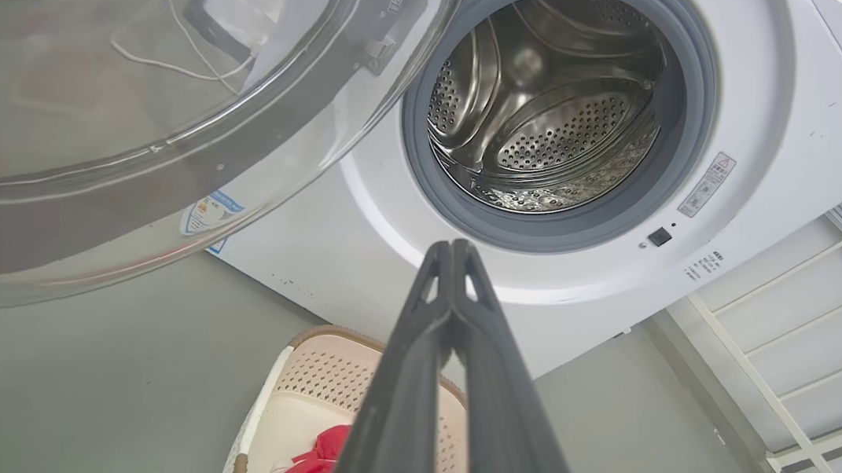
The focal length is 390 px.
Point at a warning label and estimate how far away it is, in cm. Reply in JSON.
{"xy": [718, 170], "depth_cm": 44.4}
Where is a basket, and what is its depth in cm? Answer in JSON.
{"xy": [316, 384], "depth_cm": 54.8}
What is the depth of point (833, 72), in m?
0.359
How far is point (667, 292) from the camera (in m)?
0.531
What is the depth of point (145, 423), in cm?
43.0
